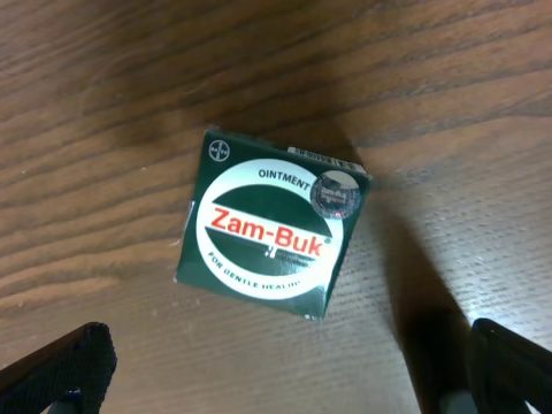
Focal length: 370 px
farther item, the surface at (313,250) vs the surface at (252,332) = surface at (252,332)
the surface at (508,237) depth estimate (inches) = 6.2
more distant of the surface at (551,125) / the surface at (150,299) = surface at (150,299)
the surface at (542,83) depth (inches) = 5.5
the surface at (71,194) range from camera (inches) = 7.0
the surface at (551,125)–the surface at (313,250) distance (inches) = 4.2
